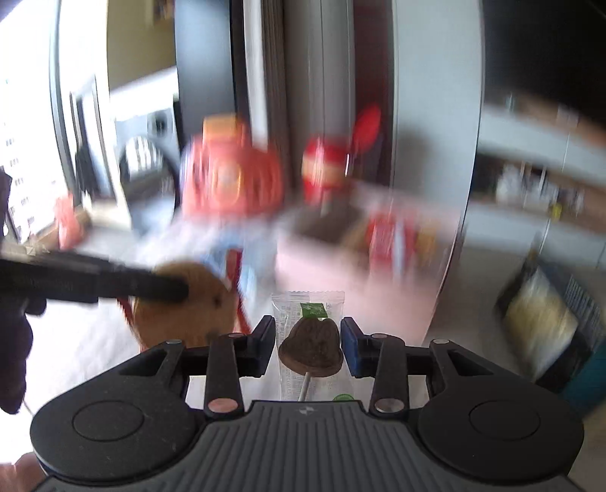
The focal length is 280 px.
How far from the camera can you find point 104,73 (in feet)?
3.773

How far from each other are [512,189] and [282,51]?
4.894ft

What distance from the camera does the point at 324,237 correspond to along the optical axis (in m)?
0.444

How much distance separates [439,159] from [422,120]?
22.6 centimetres

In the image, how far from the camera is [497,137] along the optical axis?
44.37 inches

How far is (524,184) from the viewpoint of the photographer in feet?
4.438

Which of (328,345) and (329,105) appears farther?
(329,105)

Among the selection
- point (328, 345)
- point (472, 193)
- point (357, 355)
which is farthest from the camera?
point (472, 193)

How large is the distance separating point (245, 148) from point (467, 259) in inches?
52.07

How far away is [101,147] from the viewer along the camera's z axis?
148.5 centimetres

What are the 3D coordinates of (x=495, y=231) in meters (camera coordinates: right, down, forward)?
(1.112, -0.140, 1.388)

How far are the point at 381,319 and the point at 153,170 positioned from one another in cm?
148.2

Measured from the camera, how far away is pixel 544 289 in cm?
34.0

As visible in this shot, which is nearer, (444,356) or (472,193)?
(444,356)

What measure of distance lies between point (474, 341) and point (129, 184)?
6.020 ft

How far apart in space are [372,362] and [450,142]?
1488 mm

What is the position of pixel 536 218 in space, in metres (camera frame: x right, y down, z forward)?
(1.349, -0.218, 1.242)

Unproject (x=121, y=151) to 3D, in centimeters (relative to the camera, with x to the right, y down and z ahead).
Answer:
(-110.0, -62.1, 135.2)

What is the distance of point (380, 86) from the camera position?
1308mm

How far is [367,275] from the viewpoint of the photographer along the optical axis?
0.293 meters

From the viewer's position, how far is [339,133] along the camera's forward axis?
4.263ft

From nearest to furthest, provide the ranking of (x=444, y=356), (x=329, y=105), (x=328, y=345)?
(x=444, y=356), (x=328, y=345), (x=329, y=105)

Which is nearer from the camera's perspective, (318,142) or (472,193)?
(318,142)
